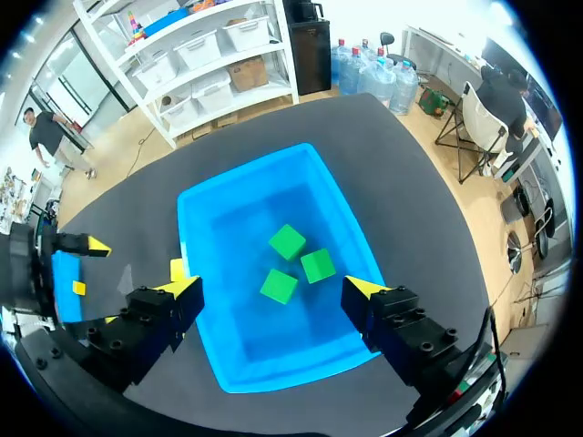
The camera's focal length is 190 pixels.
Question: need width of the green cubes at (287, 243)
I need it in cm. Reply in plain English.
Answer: roughly 3.1cm

